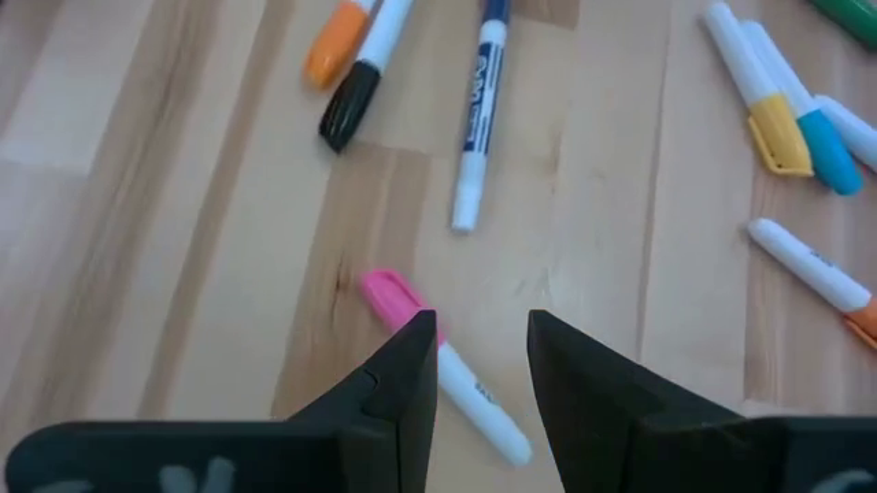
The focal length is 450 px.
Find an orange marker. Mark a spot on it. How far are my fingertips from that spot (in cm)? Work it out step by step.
Where the fingertips would meet: pixel (484, 324), depth ≈ 10.9 cm
Orange marker: pixel (336, 43), depth ≈ 17.4 cm
Forward = object depth − fingertip depth = 17.4 − 10.9 = 6.5 cm
Right of the fingertips ≈ -5.2 cm
Down from the fingertips ≈ -9.9 cm
Straight-line distance = √(forward² + right² + down²) = √(6.5² + (-5.2)² + (-9.9)²) = 12.9 cm
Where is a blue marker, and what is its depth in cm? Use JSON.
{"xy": [495, 28], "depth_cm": 18.3}
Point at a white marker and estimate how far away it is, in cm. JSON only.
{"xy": [844, 293], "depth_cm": 17.6}
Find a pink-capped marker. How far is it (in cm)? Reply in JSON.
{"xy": [398, 301], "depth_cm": 15.9}
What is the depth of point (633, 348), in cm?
17.3
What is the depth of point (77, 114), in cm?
16.8
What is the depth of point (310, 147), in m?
0.176
